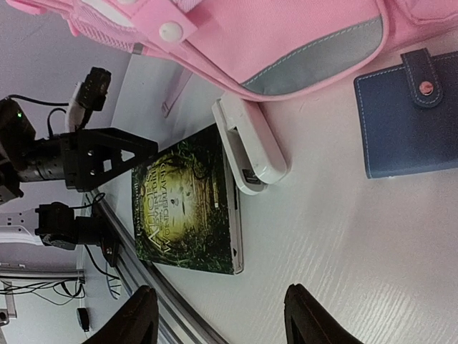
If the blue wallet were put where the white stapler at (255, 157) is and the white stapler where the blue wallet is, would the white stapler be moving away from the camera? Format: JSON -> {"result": "no"}
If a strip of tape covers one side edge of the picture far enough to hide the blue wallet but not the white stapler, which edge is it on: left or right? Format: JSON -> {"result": "right"}
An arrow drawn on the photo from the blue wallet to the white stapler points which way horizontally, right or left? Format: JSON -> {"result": "left"}
